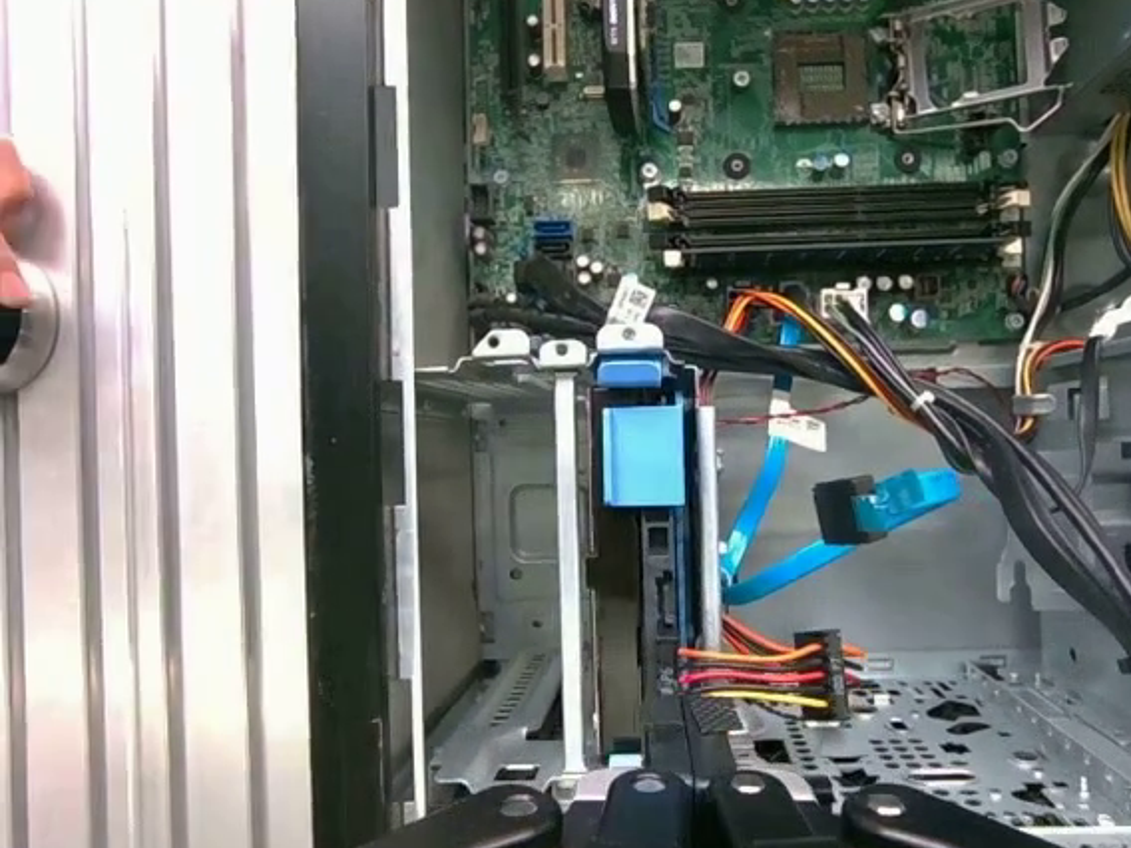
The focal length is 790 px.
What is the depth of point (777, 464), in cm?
29.2
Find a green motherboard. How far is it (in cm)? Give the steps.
Pixel: (767, 66)
Edges: (468, 145), (1018, 145)
Size in the image = 1018 - 468 = 550 px
Actual size ≈ 24.1 cm
Distance from the camera = focal length · actual size / size in the image = 790 · 24.1 / 550 = 34.6 cm
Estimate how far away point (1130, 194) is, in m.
0.35
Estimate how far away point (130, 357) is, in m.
0.38
